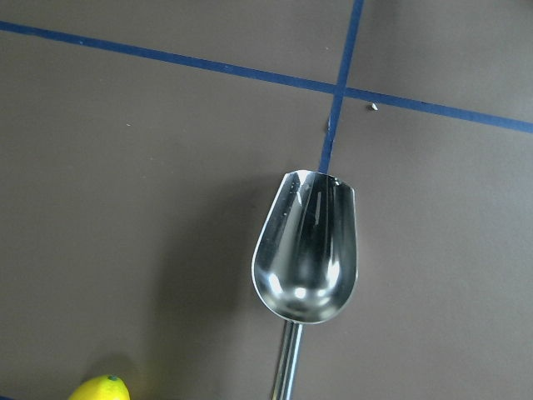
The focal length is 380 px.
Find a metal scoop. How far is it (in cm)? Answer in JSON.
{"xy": [304, 264], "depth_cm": 36.9}
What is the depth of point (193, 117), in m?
0.42
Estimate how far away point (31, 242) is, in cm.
41.7
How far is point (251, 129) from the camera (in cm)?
41.4
